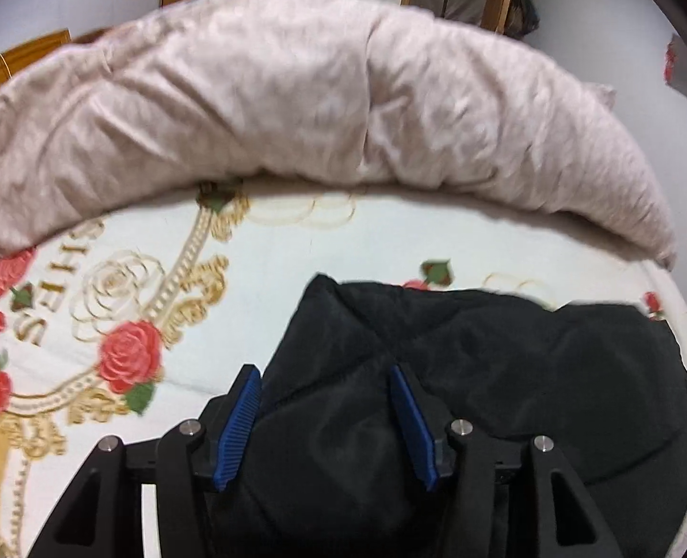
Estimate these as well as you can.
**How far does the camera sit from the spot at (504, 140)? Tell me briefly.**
12.2 inches, roughly.

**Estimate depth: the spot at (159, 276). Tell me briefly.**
Its depth is about 9.0 inches.

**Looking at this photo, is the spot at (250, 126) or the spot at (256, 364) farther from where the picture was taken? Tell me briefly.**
Probably the spot at (250, 126).

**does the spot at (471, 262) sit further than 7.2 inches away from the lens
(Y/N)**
Y.

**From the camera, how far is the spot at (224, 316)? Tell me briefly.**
Roughly 8.4 inches.

